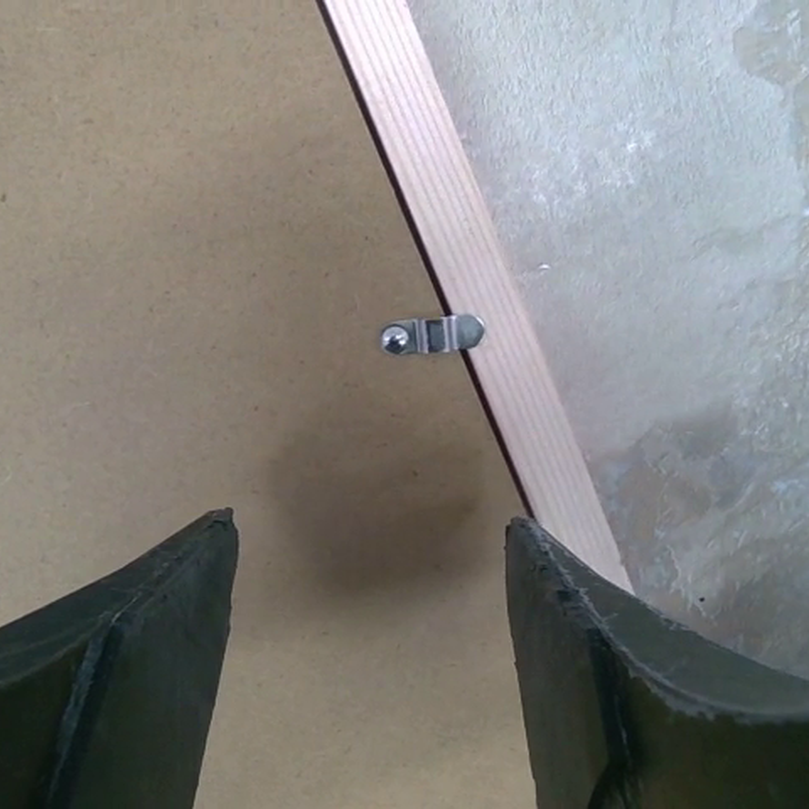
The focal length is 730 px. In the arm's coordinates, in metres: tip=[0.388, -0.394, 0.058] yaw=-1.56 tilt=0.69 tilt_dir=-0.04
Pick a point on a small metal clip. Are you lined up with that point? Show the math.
Small metal clip: at (427, 336)
Where the gripper would land if it went straight down: (371, 490)
Gap right in the picture ≈ 0.013 m
Gap up in the picture ≈ 0.038 m
Picture right, in the arm's axes = (cos(yaw), sin(yaw)) = (cos(-1.56), sin(-1.56)) = (0.011, -1.000)
Picture up, in the arm's axes = (-sin(yaw), cos(yaw)) = (1.000, 0.011)
Move = gap right * picture right + gap up * picture up = 0.013 * (0.011, -1.000) + 0.038 * (1.000, 0.011) = (0.038, -0.013) m
Target = tip + move = (0.388, -0.394) + (0.038, -0.013) = (0.426, -0.407) m
Length of the move = sqrt(0.038^2 + (-0.013)^2) = 0.040 m
Lined up (within 0.02 m)? 0.040 >= 0.02, so no
